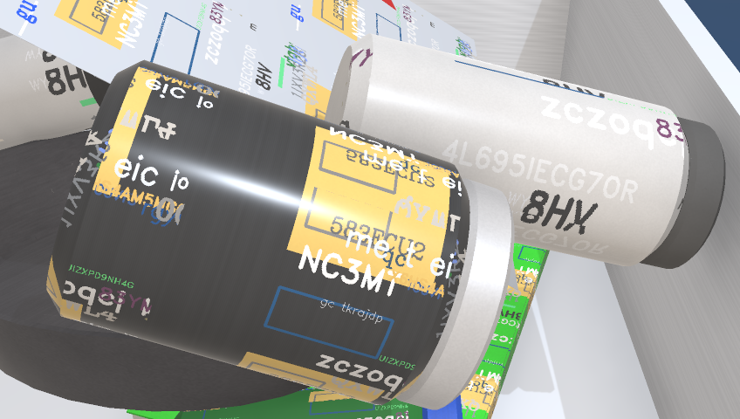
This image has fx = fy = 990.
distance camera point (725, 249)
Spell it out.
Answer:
thirty-nine centimetres
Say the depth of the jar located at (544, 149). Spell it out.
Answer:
thirty-five centimetres
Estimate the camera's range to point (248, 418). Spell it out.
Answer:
thirty-eight centimetres
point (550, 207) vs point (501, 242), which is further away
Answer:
point (550, 207)
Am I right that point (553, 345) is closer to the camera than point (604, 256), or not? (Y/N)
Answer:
N
